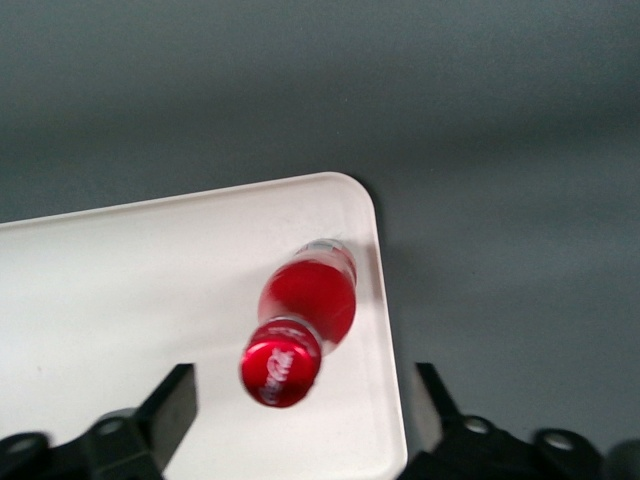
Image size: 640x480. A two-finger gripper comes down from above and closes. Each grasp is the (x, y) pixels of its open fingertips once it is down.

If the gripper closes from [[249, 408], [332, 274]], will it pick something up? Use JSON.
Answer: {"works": true}

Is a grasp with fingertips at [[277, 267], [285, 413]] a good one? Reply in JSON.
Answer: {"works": true}

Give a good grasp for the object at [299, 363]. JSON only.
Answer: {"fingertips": [[234, 321], [344, 363]]}

